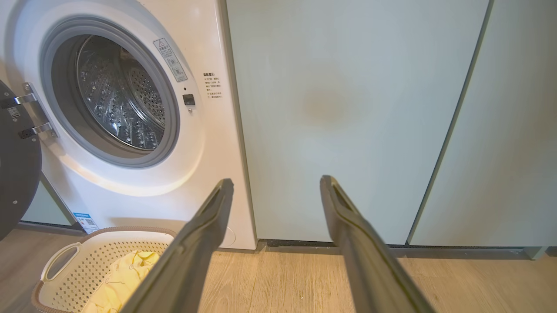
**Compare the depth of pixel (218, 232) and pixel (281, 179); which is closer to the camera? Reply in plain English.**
It's pixel (218, 232).

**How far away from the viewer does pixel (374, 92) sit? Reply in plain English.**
Pixel (374, 92) sits about 39.1cm away.

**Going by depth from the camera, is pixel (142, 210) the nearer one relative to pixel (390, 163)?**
nope

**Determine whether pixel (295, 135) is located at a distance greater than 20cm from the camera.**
yep

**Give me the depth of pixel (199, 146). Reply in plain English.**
49.1cm, roughly.

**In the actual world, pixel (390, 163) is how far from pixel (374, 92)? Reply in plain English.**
My estimate is 16.3cm.

